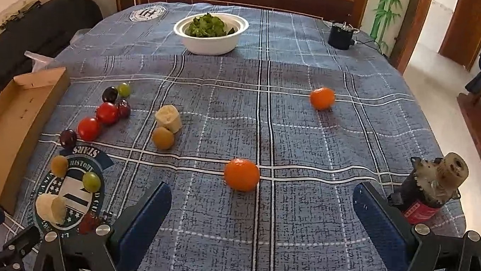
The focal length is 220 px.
From the dark bottle at pixel (429, 187) to the orange at pixel (241, 174): what is the 3D move in camera-relative left/right, up/down and forward/back? Answer in centimeters. Round it.
Left: 19 centimeters, up: 2 centimeters, forward: 3 centimeters.
How must the orange at pixel (241, 174) translate in the camera frame (left/right, up/down, forward/back) to arrive where the small black box at pixel (340, 36) is? Answer in centimeters. Round it.
Right: 21 centimeters, up: 25 centimeters, forward: 28 centimeters.
width of the orange at pixel (241, 174) more than 5 centimeters?
No.
